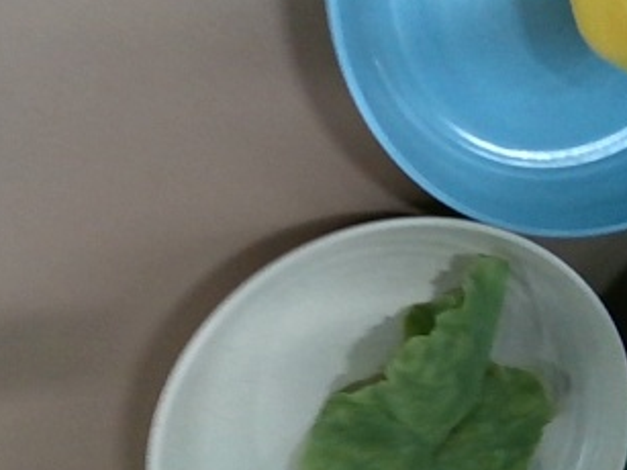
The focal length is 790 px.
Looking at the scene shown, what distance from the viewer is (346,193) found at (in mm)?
309

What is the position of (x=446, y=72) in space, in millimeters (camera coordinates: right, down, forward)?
(48, -60, 296)

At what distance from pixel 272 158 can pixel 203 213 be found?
33mm

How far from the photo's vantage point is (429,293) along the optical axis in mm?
322

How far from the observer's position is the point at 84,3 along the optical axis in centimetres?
26.5

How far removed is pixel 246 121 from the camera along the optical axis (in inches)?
11.46

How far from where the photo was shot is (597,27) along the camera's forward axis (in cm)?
27.2

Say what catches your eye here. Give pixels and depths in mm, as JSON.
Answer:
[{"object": "lettuce", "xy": [431, 417], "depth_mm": 312}]

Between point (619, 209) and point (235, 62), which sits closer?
point (235, 62)

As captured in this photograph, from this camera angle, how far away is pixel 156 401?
0.31 metres

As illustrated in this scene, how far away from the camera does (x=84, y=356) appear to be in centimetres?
30.1

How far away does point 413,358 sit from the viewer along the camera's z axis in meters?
0.30

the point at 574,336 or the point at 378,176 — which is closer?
the point at 378,176

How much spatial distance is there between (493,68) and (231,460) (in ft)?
0.60

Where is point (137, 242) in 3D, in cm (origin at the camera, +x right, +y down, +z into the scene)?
(-6.6, 0.3, 29.3)

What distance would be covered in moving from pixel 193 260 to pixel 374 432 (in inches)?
3.94

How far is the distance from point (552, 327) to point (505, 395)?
1.33 inches

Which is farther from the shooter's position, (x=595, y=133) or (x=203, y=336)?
(x=595, y=133)
